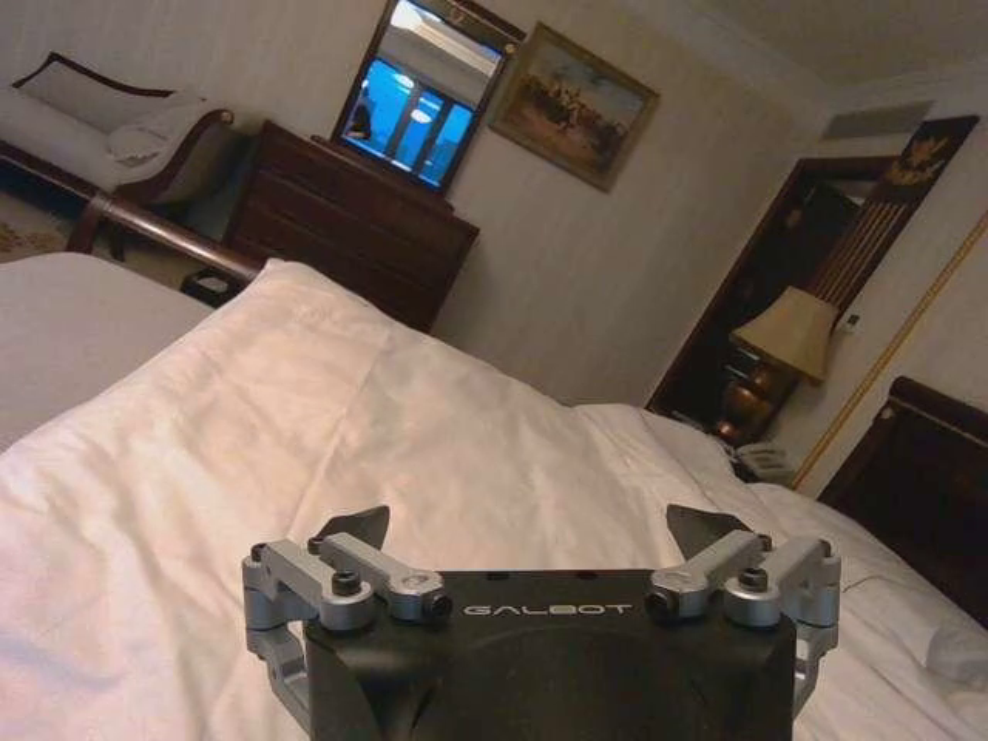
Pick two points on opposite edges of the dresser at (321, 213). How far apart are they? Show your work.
Actual size ≈ 113.9 cm
Opposite edges: (244, 180), (458, 271)
Size in pixels = sqrt((458 - 244)^2 + (271 - 180)^2) = 233 px
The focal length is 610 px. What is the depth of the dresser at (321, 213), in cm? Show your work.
Distance from the camera = focal length * actual size / size in pixels = 610 * 113.9 / 233 = 298.2 cm
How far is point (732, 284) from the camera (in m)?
3.764
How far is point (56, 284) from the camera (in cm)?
133.5
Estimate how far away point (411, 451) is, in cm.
103.8
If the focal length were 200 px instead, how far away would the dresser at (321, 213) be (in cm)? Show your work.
Distance from the camera = focal length * actual size / size in pixels = 200 * 113.9 / 233 = 97.8 cm
